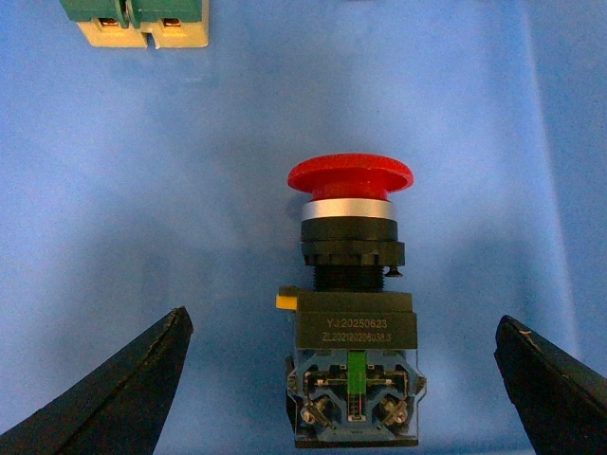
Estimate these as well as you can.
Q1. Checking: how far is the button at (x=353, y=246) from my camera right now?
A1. 10.4 centimetres

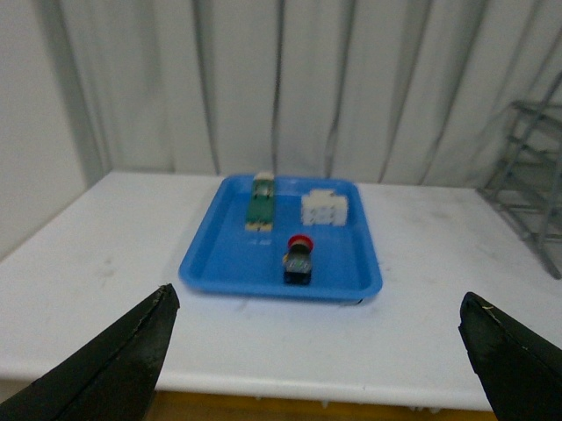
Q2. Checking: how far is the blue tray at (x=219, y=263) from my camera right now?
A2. 51.6 centimetres

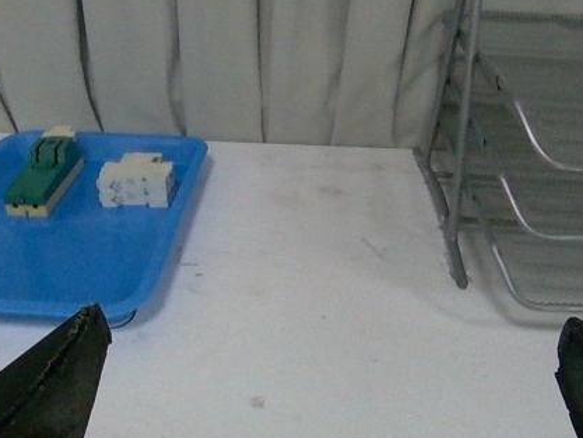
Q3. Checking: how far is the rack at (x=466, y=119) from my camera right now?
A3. 50.0 centimetres

